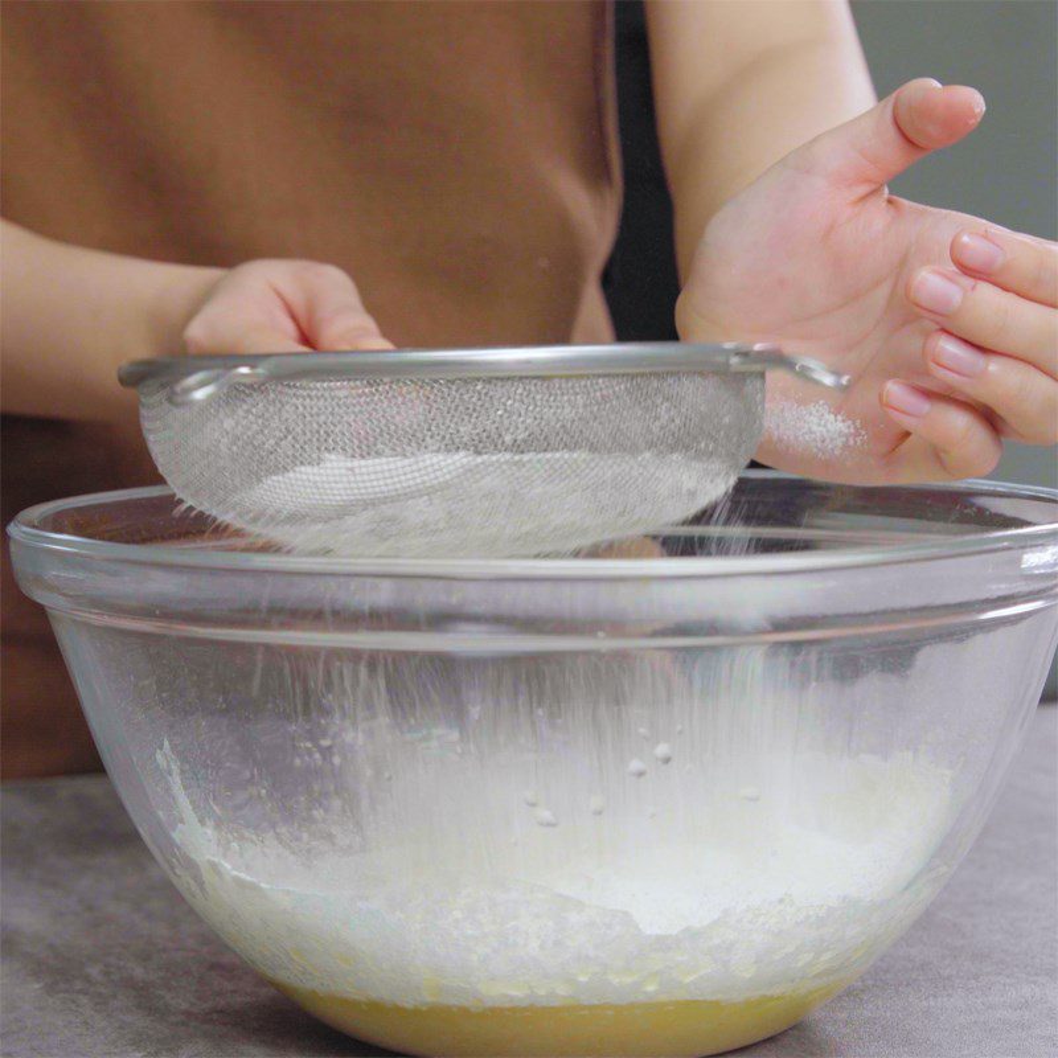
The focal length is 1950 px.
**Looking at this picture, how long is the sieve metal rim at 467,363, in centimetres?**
roughly 18.5 centimetres

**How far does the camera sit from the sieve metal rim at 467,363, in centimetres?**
roughly 48.3 centimetres

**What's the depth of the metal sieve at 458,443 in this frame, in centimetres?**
roughly 52.8 centimetres

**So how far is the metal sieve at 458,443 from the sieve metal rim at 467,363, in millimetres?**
roughly 49 millimetres

